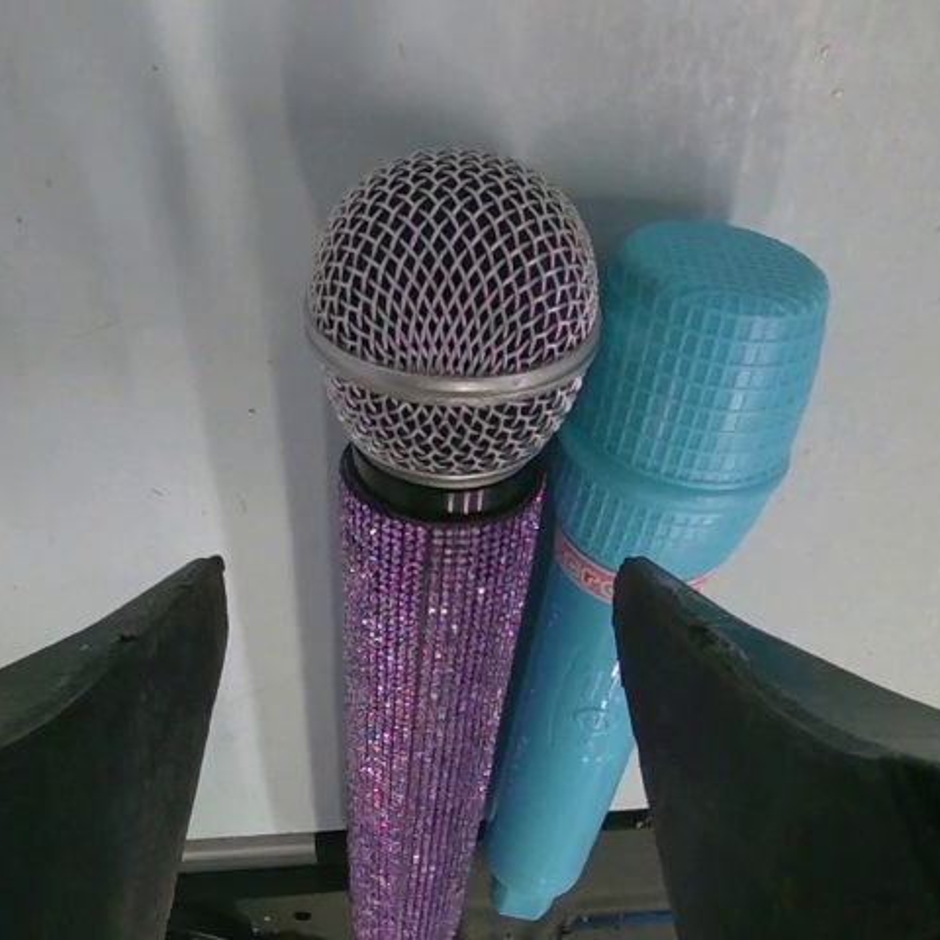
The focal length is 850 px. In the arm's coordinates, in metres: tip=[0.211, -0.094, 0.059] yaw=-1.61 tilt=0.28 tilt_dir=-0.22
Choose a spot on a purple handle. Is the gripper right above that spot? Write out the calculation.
Purple handle: pixel (435, 576)
Spot straight below the gripper: (416, 555)
Offset right in the picture ≈ 0.004 m
Offset up in the picture ≈ -0.006 m
Picture right, in the arm's axes = (cos(yaw), sin(yaw)) = (cos(-1.61), sin(-1.61)) = (-0.039, -0.999)
Picture up, in the arm's axes = (-sin(yaw), cos(yaw)) = (0.999, -0.039)
Move = offset right × picture right + offset up × picture up = 0.004 × (-0.039, -0.999) + (-0.006) × (0.999, -0.039) = (-0.006, -0.004) m
New position = tip + move = (0.211, -0.094) + (-0.006, -0.004) = (0.205, -0.098) m
Distance to move = √((-0.006)² + (-0.004)²) = 0.007 m
Lined up (within 0.02 m)? 0.007 < 0.02, so yes
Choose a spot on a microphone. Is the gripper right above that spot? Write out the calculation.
Microphone: pixel (672, 455)
Spot straight below the gripper: (416, 555)
Offset right in the picture ≈ 0.045 m
Offset up in the picture ≈ 0.020 m
Picture right, in the arm's axes = (cos(yaw), sin(yaw)) = (cos(-1.61), sin(-1.61)) = (-0.039, -0.999)
Picture up, in the arm's axes = (-sin(yaw), cos(yaw)) = (0.999, -0.039)
Move = offset right × picture right + offset up × picture up = 0.045 × (-0.039, -0.999) + 0.020 × (0.999, -0.039) = (0.018, -0.046) m
New position = tip + move = (0.211, -0.094) + (0.018, -0.046) = (0.229, -0.140) m
Distance to move = √(0.018² + (-0.046)²) = 0.049 m
Lined up (within 0.02 m)? 0.049 ≥ 0.02, so no
